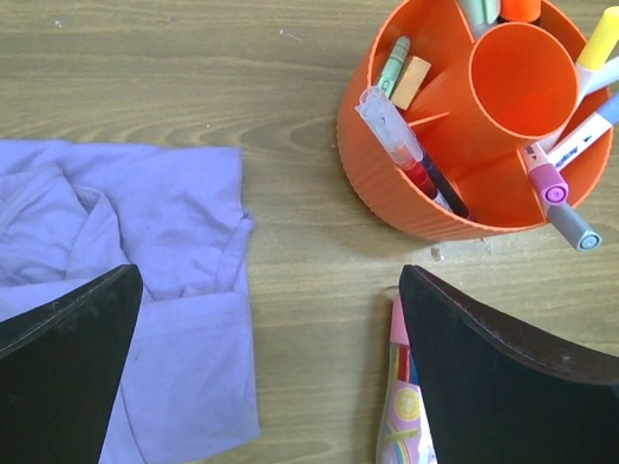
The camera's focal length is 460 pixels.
the purple cloth at <19, 221> lateral offset ... left: 152 millimeters
the orange tub at <500, 91> offset from gripper (L/R) ... right: 135 millimeters
fingertip plane to the purple cloth at <19, 221> ... 90 millimeters
the orange tub at <500, 91> distance to camera ... 280 millimeters
